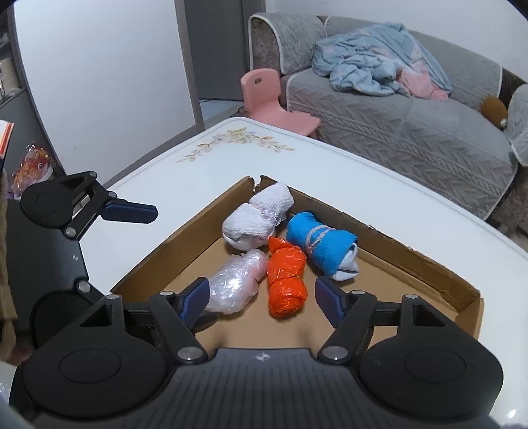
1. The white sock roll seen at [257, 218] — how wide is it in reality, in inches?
Best guess: 1.8 inches.
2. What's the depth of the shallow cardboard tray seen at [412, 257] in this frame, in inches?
Approximately 9.0 inches.
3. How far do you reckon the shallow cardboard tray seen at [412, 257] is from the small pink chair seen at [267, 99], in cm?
Best guess: 105.5 centimeters.
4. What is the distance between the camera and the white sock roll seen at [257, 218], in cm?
The white sock roll seen at [257, 218] sits about 26.2 centimeters away.
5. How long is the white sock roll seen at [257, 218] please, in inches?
3.6 inches end to end.
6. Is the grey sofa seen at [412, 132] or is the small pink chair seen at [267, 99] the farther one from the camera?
The small pink chair.
